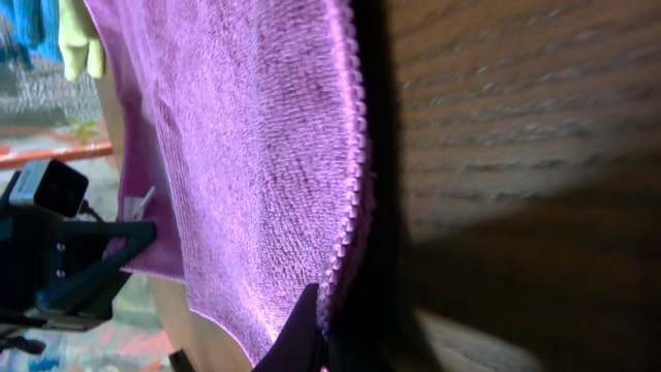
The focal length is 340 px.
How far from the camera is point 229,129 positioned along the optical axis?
0.417 feet

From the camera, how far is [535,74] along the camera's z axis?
0.043 metres

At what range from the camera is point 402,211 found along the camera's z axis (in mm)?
67

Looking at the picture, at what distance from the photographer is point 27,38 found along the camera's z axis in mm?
423

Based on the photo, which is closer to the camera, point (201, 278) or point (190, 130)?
point (190, 130)

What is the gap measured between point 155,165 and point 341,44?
224 mm

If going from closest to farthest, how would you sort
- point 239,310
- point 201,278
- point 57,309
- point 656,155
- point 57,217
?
1. point 656,155
2. point 239,310
3. point 201,278
4. point 57,309
5. point 57,217

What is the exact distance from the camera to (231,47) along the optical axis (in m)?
0.112

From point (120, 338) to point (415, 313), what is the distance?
1226mm

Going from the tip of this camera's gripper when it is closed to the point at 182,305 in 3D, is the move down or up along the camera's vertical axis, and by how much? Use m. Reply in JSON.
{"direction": "down", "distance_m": 0.102}

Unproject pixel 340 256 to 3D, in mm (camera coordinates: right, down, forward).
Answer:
(3, 17, 77)

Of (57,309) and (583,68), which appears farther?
(57,309)

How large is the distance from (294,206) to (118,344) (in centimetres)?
120.7

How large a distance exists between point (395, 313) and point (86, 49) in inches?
21.08

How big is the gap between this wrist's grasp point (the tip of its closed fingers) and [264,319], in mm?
47

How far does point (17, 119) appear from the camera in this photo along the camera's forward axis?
906 millimetres

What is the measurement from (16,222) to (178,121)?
0.509 ft

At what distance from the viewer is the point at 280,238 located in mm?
105

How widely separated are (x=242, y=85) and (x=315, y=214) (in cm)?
5.3

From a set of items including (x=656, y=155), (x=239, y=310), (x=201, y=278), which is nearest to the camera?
(x=656, y=155)

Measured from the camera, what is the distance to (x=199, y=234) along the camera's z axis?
184mm

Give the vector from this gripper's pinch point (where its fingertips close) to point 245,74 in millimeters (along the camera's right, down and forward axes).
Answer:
(-26, -70, 11)

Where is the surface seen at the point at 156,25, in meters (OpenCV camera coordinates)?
(-0.090, -0.084, 0.176)

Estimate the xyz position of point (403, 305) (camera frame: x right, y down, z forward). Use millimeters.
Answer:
(17, 26, 73)

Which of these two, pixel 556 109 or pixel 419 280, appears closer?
pixel 556 109

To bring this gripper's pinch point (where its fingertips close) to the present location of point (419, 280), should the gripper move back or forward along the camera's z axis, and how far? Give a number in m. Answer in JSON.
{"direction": "back", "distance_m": 0.028}

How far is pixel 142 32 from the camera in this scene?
8.01 inches
